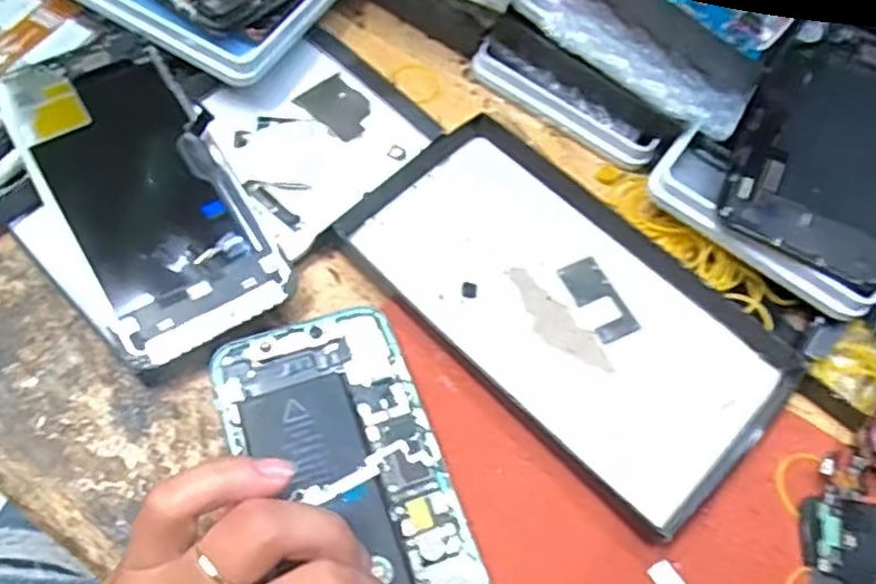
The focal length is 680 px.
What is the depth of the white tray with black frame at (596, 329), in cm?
29.0
